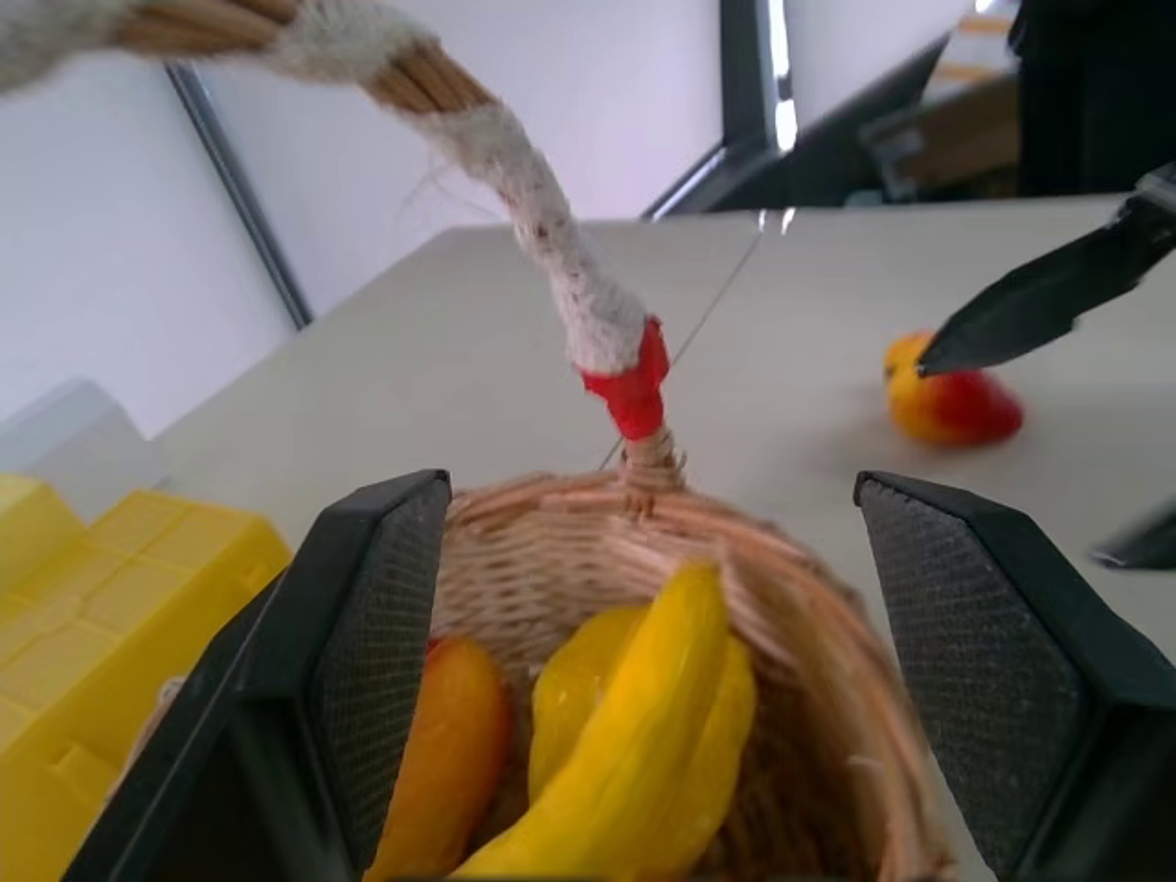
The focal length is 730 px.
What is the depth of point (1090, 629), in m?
0.06
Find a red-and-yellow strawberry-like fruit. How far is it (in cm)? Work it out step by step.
Position in the image: (965, 408)
Opposite edges: (886, 363), (1001, 440)
Size in pixels = sqrt((1001 - 886)^2 + (440 - 363)^2) = 138 px
Actual size: about 6.4 cm
Distance from the camera = focal length * actual size / size in pixels = 730 * 6.4 / 138 = 33.9 cm
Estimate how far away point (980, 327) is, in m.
0.21
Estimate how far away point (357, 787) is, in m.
0.07
